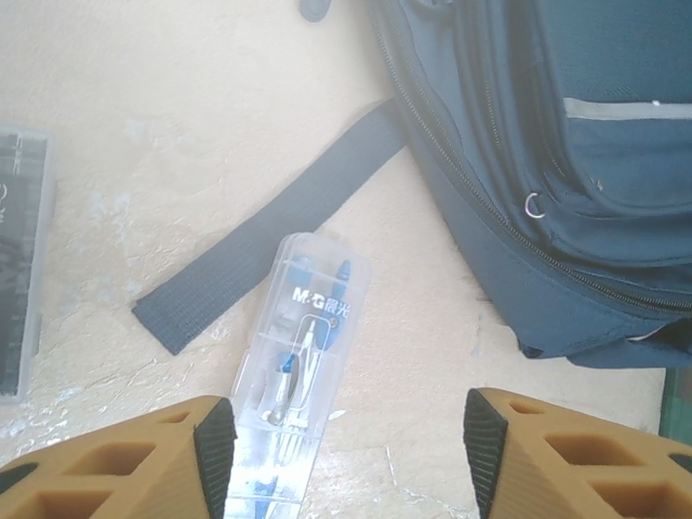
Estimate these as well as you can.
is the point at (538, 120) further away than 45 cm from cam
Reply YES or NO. NO.
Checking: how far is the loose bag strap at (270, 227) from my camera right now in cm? 18.3
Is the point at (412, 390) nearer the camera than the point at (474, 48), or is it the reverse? point at (474, 48)
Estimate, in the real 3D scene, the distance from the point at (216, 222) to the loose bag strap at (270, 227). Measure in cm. 2.3
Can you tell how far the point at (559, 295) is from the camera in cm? 21.9
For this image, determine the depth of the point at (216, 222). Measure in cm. 17.4
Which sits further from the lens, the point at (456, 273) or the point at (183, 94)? point at (456, 273)
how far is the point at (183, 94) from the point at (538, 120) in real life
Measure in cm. 15.5
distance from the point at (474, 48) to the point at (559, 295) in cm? 13.1
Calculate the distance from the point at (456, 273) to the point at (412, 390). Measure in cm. 6.9
